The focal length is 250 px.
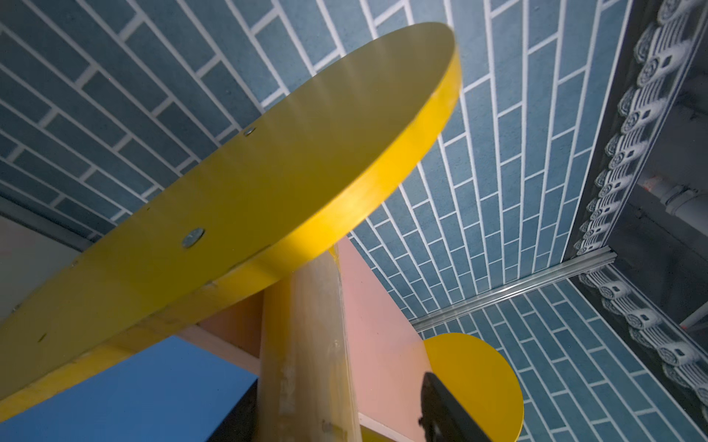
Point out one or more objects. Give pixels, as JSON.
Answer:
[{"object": "pack", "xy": [306, 344]}]

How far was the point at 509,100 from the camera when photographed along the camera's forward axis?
0.358 m

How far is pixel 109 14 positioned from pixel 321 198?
1.129ft

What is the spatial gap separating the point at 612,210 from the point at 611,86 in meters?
0.343

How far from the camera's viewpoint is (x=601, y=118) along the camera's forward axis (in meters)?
0.399

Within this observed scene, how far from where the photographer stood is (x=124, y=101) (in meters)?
0.296

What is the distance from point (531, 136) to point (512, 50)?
0.147 m

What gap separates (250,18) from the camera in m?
0.260

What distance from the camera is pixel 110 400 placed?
26.0 cm

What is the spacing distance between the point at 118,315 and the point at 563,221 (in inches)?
30.45

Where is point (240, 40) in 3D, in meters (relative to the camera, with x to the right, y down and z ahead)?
(-0.113, -0.205, 0.272)

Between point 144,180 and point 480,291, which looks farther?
point 480,291

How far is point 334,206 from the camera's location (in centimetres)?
7.1

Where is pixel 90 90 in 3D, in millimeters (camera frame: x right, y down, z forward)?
(-291, -163, 285)

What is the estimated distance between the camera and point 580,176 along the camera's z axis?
0.483m

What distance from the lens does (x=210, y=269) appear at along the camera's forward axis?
3.30 inches

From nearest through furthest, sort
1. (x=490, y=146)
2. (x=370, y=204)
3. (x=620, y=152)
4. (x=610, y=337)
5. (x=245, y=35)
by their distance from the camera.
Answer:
1. (x=370, y=204)
2. (x=245, y=35)
3. (x=490, y=146)
4. (x=620, y=152)
5. (x=610, y=337)

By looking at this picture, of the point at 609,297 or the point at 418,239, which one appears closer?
the point at 418,239
